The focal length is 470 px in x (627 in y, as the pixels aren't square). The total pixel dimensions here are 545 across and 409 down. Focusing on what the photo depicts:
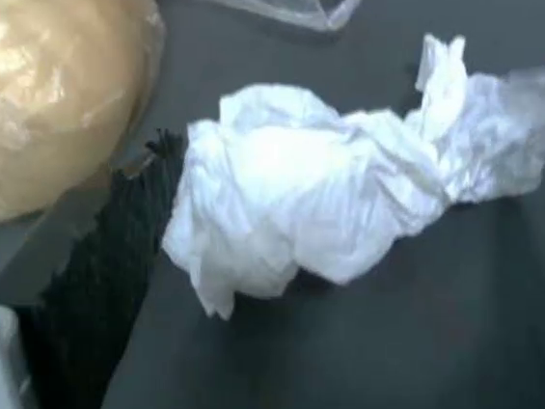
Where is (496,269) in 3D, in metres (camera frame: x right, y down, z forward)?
(0.064, 0.014, 0.128)

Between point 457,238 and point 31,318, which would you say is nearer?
point 31,318

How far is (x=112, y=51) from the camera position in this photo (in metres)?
0.148

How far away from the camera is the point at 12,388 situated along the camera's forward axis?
72 mm

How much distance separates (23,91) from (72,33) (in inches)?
0.68

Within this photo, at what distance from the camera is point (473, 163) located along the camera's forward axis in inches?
4.97

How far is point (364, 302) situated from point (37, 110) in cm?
9.9

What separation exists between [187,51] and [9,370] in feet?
0.396

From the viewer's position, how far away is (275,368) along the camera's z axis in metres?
0.122

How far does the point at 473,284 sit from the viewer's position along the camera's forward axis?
0.415ft

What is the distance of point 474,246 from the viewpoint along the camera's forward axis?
131mm

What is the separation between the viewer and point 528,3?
17.8cm

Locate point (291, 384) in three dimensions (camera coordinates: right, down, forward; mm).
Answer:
(5, 33, 120)

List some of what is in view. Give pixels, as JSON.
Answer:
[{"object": "crumpled white tissue", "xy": [351, 190]}]

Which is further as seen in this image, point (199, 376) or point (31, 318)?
point (199, 376)

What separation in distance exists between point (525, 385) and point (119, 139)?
13.2 centimetres

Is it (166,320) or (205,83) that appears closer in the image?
(166,320)

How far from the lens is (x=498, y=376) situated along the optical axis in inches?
4.53
